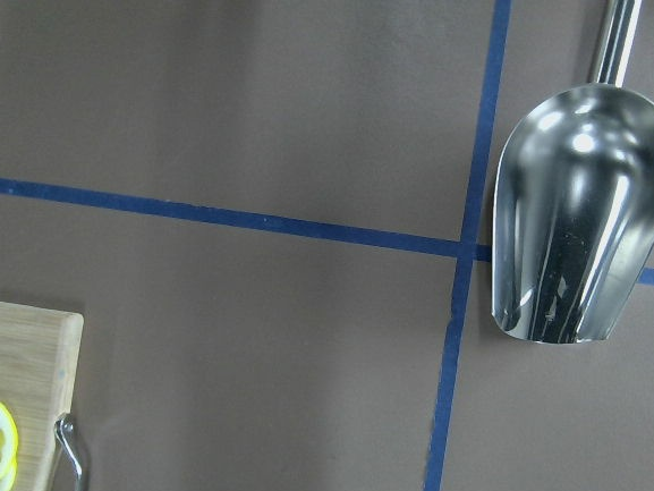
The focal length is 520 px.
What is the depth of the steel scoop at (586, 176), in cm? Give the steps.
Physical size: about 19.3 cm
Endpoints: (530, 340), (633, 41)
Apparent size = sqrt((633 - 530)^2 + (340 - 41)^2) = 316 px
Depth = focal length * physical size / apparent size = 520 * 19.3 / 316 = 31.8 cm
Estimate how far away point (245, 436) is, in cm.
32.8
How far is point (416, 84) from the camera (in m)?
0.324
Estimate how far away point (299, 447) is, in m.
0.327
